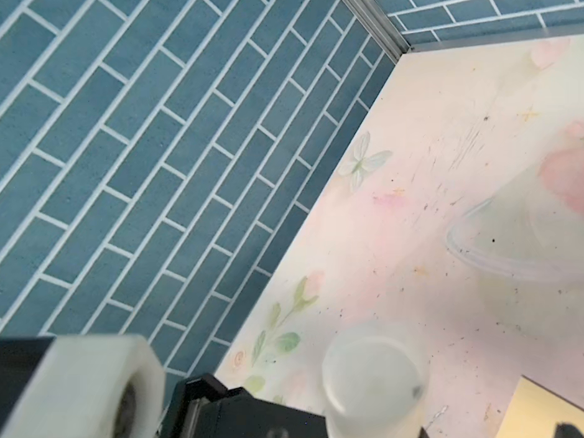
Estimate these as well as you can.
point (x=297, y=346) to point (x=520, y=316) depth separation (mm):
240
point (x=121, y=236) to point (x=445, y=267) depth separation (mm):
241
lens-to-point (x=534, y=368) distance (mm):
318
